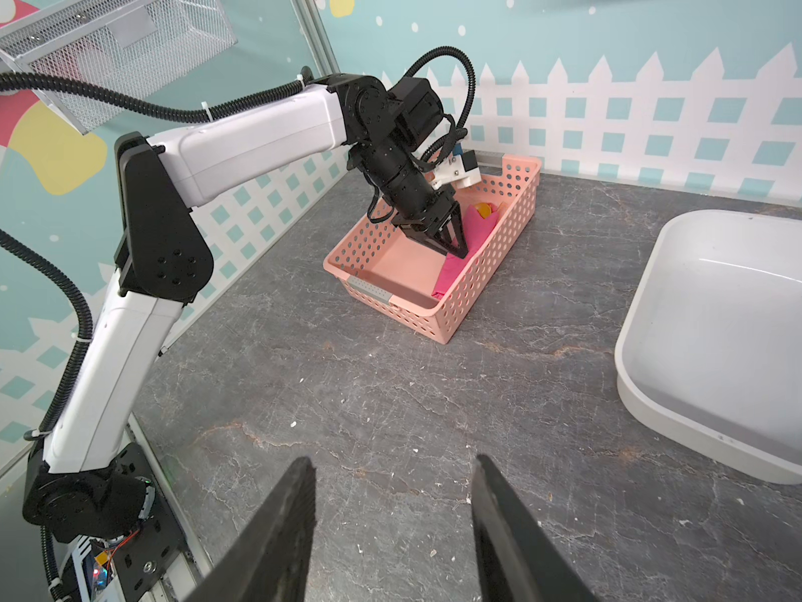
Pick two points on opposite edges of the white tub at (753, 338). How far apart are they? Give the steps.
Physical span ~ 24.5 cm
Edges: (748, 213), (748, 474)
Span in the image = 474 - 213 = 261 px
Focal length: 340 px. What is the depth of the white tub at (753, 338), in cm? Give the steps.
Depth = focal length * physical span / span in the image = 340 * 24.5 / 261 = 31.9 cm
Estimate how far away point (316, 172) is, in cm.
85.8
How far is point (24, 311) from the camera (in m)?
0.526
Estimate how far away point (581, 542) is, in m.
0.291
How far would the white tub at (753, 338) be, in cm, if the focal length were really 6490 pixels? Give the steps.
Depth = focal length * physical span / span in the image = 6490 * 24.5 / 261 = 609.2 cm
